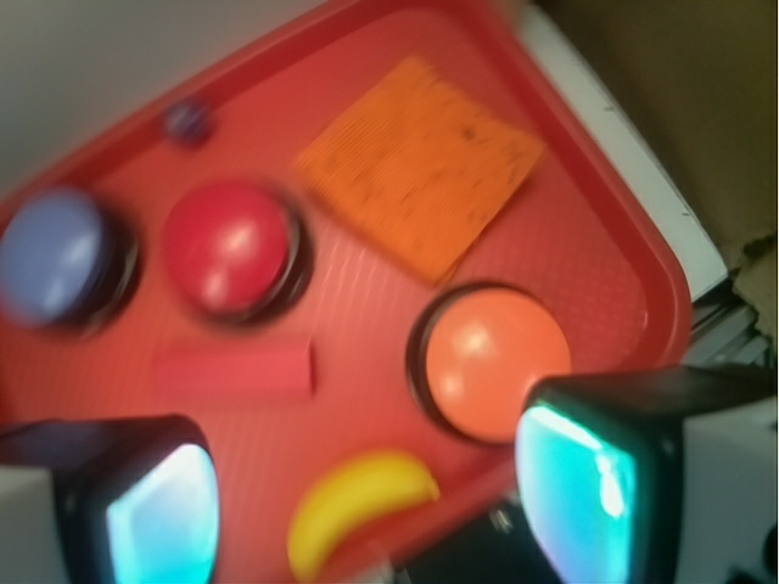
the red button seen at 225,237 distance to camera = 8 inches
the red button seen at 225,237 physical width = 3 inches
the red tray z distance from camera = 9 inches
